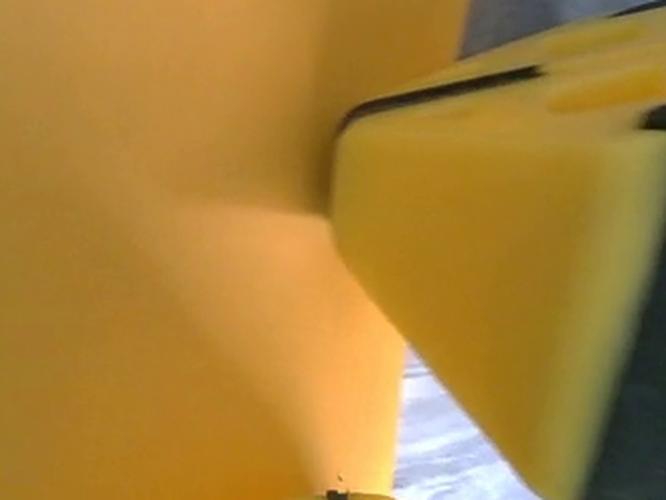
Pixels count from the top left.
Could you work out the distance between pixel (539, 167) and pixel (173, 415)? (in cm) 5.0 centimetres
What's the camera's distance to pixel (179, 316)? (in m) 0.084 metres
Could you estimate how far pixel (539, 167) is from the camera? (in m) 0.061 metres
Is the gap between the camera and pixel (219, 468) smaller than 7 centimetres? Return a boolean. False
